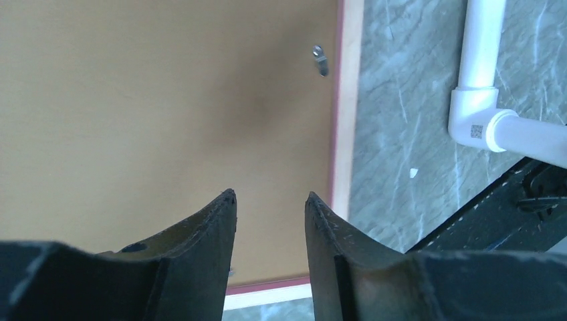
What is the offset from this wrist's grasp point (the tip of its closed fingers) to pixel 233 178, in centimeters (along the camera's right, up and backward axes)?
(-3.4, 0.5, -8.5)

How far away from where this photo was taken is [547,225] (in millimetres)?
329

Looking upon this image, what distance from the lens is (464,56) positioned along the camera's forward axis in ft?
0.769

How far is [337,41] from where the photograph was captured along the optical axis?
21.4 cm

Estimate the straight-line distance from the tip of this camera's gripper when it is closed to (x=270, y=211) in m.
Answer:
0.104

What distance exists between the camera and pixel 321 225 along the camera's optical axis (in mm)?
97

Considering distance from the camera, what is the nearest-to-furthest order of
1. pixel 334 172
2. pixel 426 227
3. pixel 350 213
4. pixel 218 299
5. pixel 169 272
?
1. pixel 169 272
2. pixel 218 299
3. pixel 334 172
4. pixel 350 213
5. pixel 426 227

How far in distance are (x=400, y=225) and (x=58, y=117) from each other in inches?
11.78

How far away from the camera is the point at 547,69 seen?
27.3 cm

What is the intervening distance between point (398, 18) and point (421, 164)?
0.428 ft

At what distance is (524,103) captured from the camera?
27.8cm

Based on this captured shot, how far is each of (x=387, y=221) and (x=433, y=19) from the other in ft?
0.600

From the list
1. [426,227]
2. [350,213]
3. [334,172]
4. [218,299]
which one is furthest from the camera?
[426,227]

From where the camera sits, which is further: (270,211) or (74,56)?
(270,211)

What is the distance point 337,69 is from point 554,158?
155mm

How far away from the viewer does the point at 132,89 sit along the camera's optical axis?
0.195 metres

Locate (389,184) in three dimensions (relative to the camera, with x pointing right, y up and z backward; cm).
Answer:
(10.0, -2.1, -27.1)

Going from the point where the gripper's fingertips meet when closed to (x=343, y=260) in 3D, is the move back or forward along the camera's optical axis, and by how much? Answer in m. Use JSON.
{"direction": "back", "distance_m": 0.085}

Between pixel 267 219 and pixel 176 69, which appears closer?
pixel 176 69

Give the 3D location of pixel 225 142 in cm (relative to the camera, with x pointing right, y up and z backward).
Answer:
(-4.4, 1.6, -22.4)

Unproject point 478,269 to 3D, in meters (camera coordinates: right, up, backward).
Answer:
(0.023, -0.012, -0.033)

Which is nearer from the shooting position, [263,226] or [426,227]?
[263,226]

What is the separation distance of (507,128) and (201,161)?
23.0cm

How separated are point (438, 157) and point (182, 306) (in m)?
0.270

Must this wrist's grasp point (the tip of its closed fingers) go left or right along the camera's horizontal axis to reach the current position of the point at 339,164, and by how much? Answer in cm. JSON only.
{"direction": "right", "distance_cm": 5.4}

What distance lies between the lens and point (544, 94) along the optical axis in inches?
11.04

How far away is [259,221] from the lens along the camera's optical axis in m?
0.251
